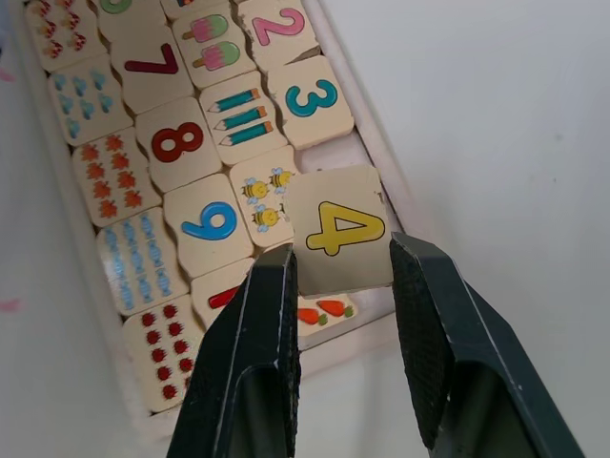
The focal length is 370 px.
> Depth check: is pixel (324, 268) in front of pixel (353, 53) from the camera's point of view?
yes
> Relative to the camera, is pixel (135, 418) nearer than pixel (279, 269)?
no
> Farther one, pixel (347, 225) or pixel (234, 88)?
pixel (234, 88)
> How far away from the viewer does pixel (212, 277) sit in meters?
~0.140 m
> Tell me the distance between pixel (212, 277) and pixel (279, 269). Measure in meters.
~0.065 m
